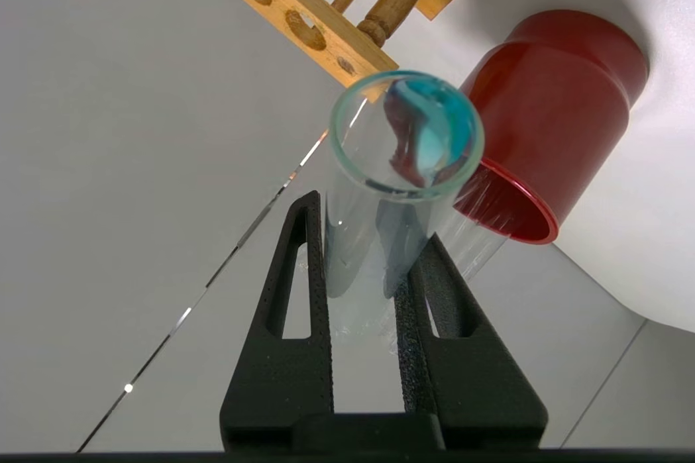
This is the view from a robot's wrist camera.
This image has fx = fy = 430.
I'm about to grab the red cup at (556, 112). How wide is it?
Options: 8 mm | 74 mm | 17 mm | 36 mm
74 mm
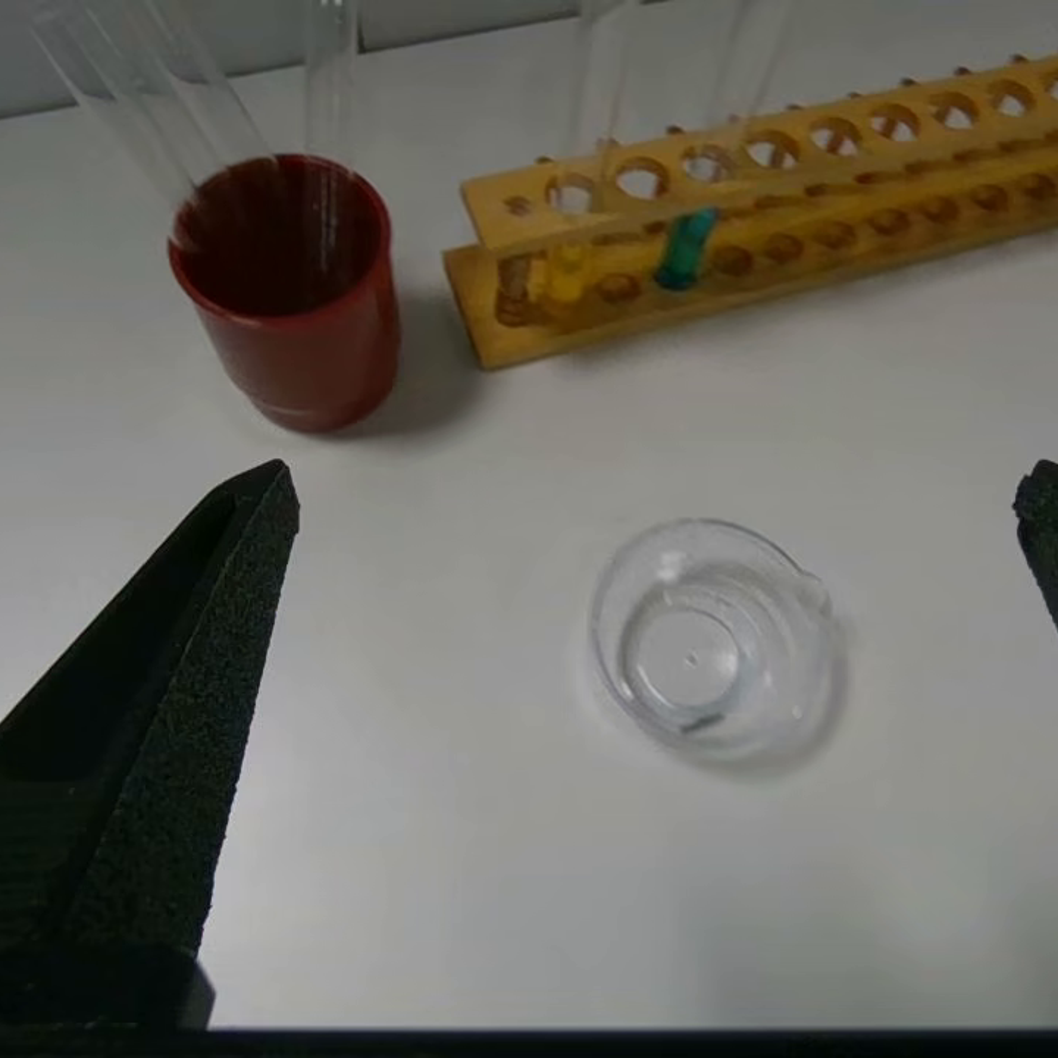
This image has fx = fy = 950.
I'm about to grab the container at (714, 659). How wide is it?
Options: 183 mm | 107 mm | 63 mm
107 mm
